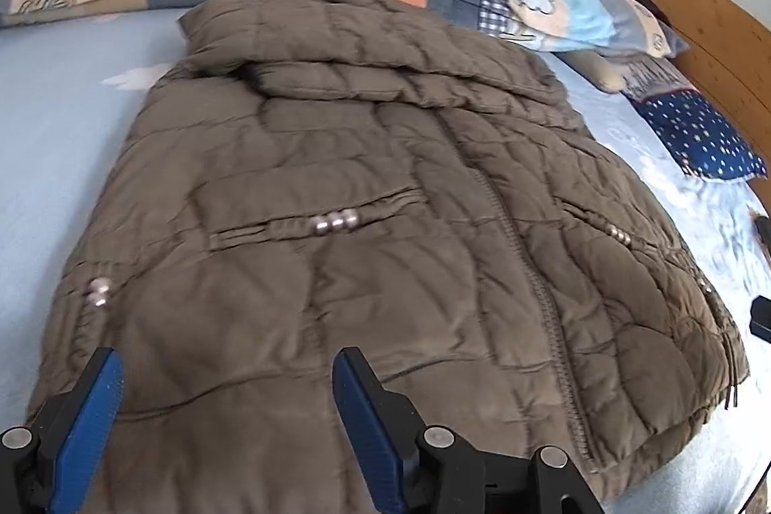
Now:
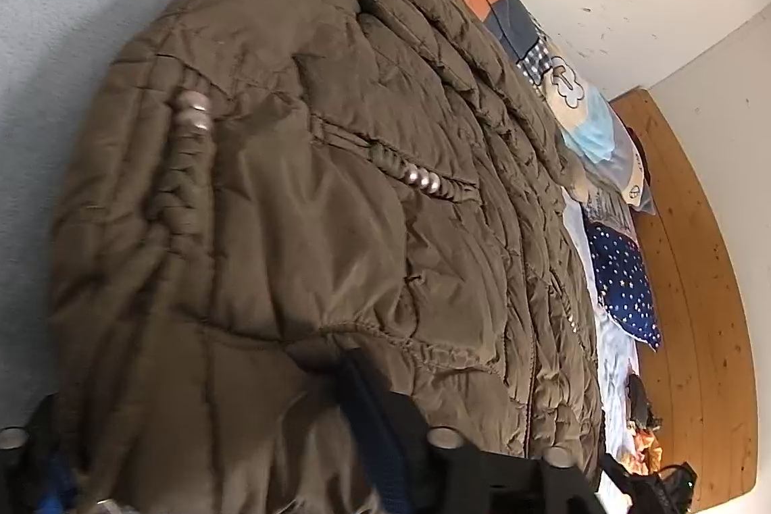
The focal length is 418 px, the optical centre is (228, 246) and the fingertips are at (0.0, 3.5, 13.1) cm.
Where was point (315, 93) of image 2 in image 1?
[207, 215]
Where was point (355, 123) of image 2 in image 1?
[244, 218]
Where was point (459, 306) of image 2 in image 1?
[380, 317]
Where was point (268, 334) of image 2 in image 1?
[166, 409]
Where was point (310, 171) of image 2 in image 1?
[192, 282]
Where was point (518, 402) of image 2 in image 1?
[523, 365]
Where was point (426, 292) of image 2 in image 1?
[337, 321]
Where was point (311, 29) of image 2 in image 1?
[198, 162]
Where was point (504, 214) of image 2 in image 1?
[459, 192]
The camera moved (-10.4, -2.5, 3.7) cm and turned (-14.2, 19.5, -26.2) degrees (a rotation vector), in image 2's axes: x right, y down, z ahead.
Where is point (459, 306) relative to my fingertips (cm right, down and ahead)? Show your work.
Same point in image 1: (380, 317)
Lens distortion: too large to triangulate
Estimated depth: about 15.4 cm
Right of the camera: about 9.6 cm
Down from the camera: about 2.5 cm
From the fingertips = (right, down, depth) - fingertips = (9.6, 2.5, 15.4) - (0.0, 3.5, 13.1) = (9.6, -1.0, 2.3) cm
Between the fingers? no
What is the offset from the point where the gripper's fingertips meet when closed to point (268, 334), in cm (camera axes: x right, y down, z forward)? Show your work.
Same point in image 1: (166, 409)
Lens distortion: small
Without the rotation = (166, 409) rotated by (14.2, -19.5, 26.2) degrees = (-32, 234)
Disparity in x = -32 - 268 = -300 px
Pixels from centre = -32 - 228 = -260 px
Depth = (focal length * move right - pixels from centre * move ahead) / disparity = (418 * (-10.4) - (-260) * 3.7) / (-300) = (-4347.2 - (-962)) / (-300) = -3385.2 / (-300) = 11.3 cm
Right of the camera = (x - centre x) * depth / focal length = (268 - 228) * 11.3 / 418 = 1.1 cm
Down from the camera = (y - centre y) * depth / focal length = (334 - 246) * 11.3 / 418 = 2.4 cm
From the fingertips = (right, down, depth) - fingertips = (1.1, 2.4, 11.3) - (0.0, 3.5, 13.1) = (1.1, -1.1, -1.8) cm
Between the fingers? maybe
